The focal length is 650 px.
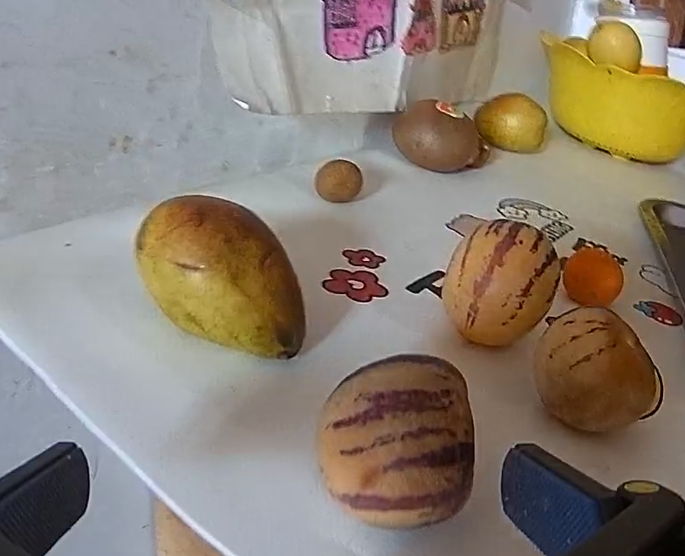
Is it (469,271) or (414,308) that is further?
(414,308)

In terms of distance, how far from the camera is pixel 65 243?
29.4 cm

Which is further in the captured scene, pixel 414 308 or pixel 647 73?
pixel 647 73

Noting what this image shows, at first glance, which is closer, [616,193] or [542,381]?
[542,381]

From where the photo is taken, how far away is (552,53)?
63.8cm

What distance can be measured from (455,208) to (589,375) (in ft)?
0.75

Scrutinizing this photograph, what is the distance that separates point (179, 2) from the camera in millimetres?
322

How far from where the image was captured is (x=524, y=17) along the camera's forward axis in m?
0.64

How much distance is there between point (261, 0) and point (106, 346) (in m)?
0.24

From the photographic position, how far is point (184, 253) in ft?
0.73

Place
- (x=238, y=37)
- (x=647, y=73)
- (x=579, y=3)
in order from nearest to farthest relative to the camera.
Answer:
(x=238, y=37)
(x=647, y=73)
(x=579, y=3)

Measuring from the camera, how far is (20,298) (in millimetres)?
250

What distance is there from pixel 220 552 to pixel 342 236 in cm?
21.7

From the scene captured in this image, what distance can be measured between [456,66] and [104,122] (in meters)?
0.34

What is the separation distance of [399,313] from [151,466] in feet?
0.46

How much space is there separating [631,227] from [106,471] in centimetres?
42.7

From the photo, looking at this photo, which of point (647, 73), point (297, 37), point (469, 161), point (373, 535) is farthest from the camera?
point (647, 73)

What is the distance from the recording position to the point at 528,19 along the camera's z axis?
648 millimetres

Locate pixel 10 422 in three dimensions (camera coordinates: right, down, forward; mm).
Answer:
(-196, 86, 340)

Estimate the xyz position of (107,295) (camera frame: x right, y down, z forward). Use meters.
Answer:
(-0.101, 0.007, 0.266)

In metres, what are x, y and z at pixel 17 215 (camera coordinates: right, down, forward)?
(-0.165, -0.033, 0.299)

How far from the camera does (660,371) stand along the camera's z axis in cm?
28.4

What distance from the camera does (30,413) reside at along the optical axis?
0.35m
